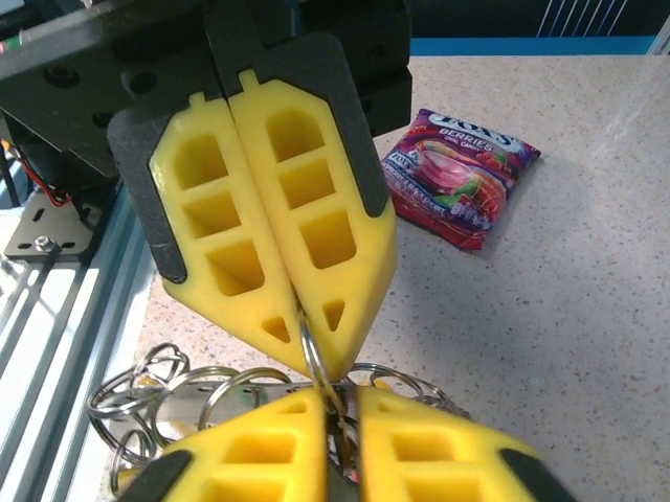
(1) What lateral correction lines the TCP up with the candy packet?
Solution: right: 10.3 cm
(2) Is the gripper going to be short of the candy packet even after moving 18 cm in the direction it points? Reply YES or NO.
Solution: YES
